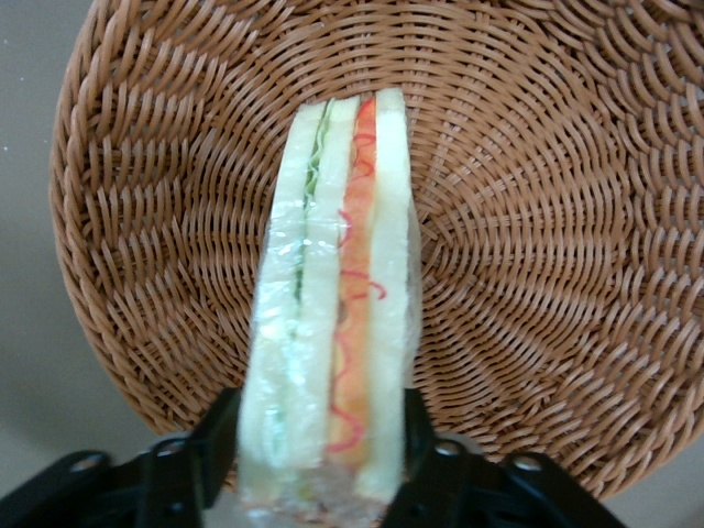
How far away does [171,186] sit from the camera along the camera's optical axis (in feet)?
0.682

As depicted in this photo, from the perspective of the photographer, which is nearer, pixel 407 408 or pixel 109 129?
pixel 407 408

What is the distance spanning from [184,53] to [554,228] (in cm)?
18.1

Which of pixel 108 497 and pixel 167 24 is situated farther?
pixel 167 24

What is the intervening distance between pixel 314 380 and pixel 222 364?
12.9cm

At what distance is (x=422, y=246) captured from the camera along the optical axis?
0.686 ft

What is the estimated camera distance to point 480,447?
226mm

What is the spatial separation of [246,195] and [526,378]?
0.173 m

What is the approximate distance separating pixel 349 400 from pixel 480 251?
0.388 feet

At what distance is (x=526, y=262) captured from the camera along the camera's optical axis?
0.206 meters

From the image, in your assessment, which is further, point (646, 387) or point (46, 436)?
point (46, 436)

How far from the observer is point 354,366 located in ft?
0.410

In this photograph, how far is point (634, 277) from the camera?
0.654 ft

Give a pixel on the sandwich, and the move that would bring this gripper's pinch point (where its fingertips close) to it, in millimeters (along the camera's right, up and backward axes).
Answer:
[319, 462], offset (2, 0, 47)

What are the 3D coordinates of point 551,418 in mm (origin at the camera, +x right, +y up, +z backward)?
(99, -75, -214)

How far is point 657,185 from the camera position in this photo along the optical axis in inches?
7.16

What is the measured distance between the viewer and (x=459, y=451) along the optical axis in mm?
111

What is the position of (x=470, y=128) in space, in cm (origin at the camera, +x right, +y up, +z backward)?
(5.2, 6.4, -19.2)
